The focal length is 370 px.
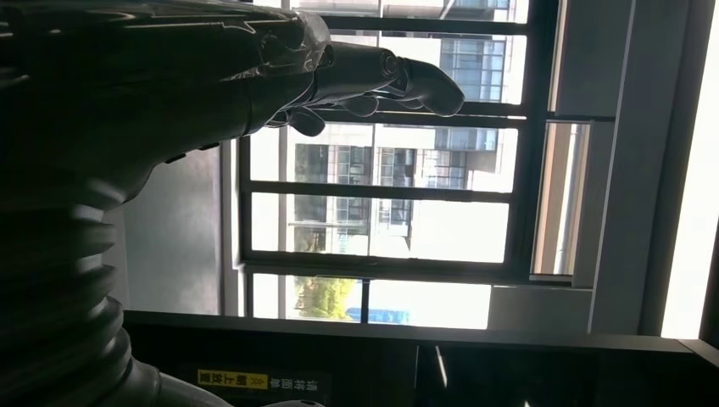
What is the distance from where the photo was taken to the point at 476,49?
8.972 ft

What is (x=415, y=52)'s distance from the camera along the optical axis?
279.0cm

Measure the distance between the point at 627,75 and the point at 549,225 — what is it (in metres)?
1.139

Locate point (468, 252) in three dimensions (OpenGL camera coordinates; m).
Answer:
(0.876, -0.374, -2.938)

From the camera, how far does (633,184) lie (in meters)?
2.401

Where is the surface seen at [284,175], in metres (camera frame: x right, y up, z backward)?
(-0.619, 0.254, -3.049)

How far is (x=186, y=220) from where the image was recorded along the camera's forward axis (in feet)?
2.469

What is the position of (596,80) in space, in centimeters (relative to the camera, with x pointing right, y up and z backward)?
(165.6, 87.6, -253.0)

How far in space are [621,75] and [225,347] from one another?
2.943m

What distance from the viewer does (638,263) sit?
243.7cm

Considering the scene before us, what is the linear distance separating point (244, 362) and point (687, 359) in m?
0.550

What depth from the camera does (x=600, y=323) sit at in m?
2.506

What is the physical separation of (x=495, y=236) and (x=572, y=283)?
650 mm

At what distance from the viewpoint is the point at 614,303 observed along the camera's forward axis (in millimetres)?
2481

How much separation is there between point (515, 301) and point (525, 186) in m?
0.871

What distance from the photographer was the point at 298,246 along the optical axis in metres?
3.101

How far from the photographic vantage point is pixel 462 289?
9.494 feet

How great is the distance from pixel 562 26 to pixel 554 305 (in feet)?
6.563
